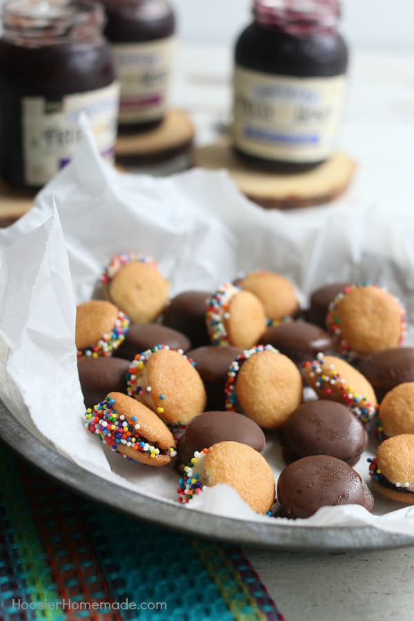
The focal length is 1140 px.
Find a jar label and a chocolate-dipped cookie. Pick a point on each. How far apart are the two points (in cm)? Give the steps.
Jar label: pixel (287, 114), depth: about 76.2 cm
Chocolate-dipped cookie: pixel (230, 474), depth: about 46.4 cm
Difference across the image: about 20.3 cm
Depth difference = 76.2 - 46.4 = 29.8 cm
Straight-line distance = sqrt(difference across the image^2 + depth difference^2) = sqrt(20.3^2 + 29.8^2) = 36.1 cm
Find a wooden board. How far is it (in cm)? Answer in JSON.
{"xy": [280, 183], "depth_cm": 79.6}
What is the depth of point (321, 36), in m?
0.746
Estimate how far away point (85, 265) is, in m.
0.622
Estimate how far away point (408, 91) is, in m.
1.080
